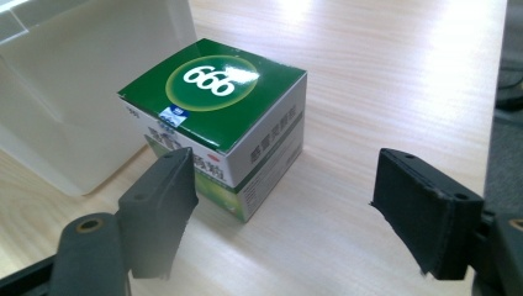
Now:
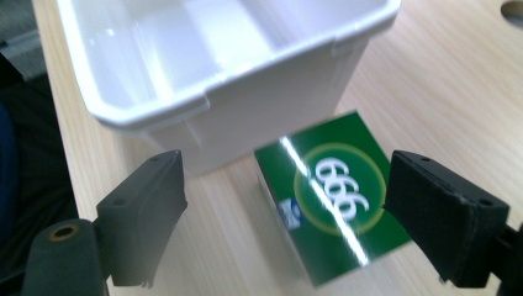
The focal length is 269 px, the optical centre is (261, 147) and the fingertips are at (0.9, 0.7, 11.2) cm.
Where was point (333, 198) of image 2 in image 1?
[208, 88]
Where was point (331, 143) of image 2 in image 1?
[192, 60]
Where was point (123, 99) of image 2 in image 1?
out of view
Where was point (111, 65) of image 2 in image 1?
out of view
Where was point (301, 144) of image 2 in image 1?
[163, 70]
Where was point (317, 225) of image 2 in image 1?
[202, 110]
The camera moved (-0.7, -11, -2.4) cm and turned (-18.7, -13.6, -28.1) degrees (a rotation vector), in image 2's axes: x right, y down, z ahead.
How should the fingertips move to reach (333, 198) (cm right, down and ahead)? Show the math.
In image 1: (208, 88)
Lens distortion: small
Corrected for the turn = (208, 88) rotated by (18.7, 13.6, 28.1) degrees = (330, -16)
Disparity in y = -16 - 198 = -214 px
Pixels from centre = -16 - 147 = -163 px
Depth = (focal length * move down - pixels from centre * move ahead) / disparity = (269 * (-11) - (-163) * (-2.4)) / (-214) = (-2959 - 391.2) / (-214) = -3350.2 / (-214) = 15.7 cm
Right of the camera = (x - centre x) * depth / focal length = (333 - 261) * 15.7 / 269 = 4.2 cm
Down from the camera = (y - centre y) * depth / focal length = (198 - 147) * 15.7 / 269 = 3.0 cm
Offset = (right, down, depth) - fingertips = (4.2, 3.0, 15.7) - (0.9, 0.7, 11.2) = (3.3, 2.3, 4.5) cm
If I closed now, would that point be between the fingertips? no
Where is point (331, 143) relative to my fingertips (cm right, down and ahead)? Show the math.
In image 1: (192, 60)
Lens distortion: small
Corrected for the turn = (192, 60) rotated by (18.7, 13.6, 28.1) degrees = (330, -59)
Disparity in y = -59 - 143 = -202 px
Pixels from centre = -59 - 147 = -206 px
Depth = (focal length * move down - pixels from centre * move ahead) / disparity = (269 * (-11) - (-206) * (-2.4)) / (-202) = (-2959 - 494.4) / (-202) = -3453.4 / (-202) = 17.1 cm
Right of the camera = (x - centre x) * depth / focal length = (331 - 261) * 17.1 / 269 = 4.4 cm
Down from the camera = (y - centre y) * depth / focal length = (143 - 147) * 17.1 / 269 = -0.3 cm
Offset = (right, down, depth) - fingertips = (4.4, -0.3, 17.1) - (0.9, 0.7, 11.2) = (3.5, -1.0, 5.9) cm
If I closed now, would that point be between the fingertips? no
